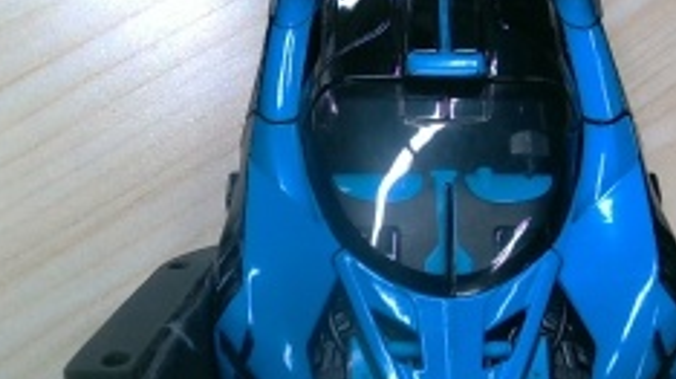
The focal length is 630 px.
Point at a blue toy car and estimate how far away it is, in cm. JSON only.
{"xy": [452, 334], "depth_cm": 7.7}
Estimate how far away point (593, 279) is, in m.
0.079
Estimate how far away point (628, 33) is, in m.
0.150
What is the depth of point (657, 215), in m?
0.084
